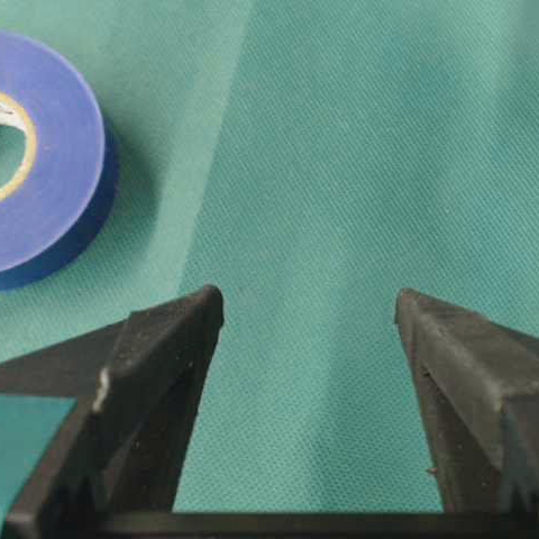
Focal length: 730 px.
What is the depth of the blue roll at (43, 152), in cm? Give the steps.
Physical size ≈ 6.7 cm
Opposite edges: (43, 45), (43, 275)
Size in pixels = 275 − 45 = 230 px
Depth = focal length × physical size ÷ size in pixels = 730 × 6.7 ÷ 230 = 21.3 cm
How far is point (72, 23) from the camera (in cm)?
23.7
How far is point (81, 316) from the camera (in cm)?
21.4
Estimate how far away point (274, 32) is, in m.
0.239
